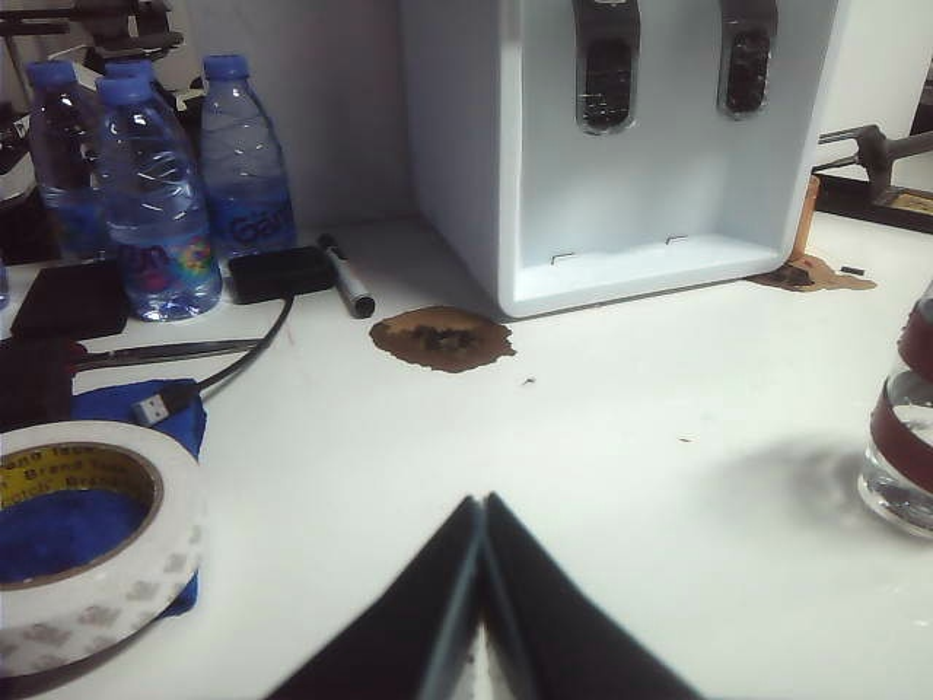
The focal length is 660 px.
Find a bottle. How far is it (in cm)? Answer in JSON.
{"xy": [150, 181], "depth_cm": 44.9}
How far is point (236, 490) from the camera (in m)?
0.33
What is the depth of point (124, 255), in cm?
46.1
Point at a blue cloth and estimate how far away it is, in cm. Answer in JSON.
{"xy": [53, 533], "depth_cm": 27.1}
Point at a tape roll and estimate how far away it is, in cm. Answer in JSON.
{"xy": [60, 619], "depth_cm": 23.6}
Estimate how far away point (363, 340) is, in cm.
45.4
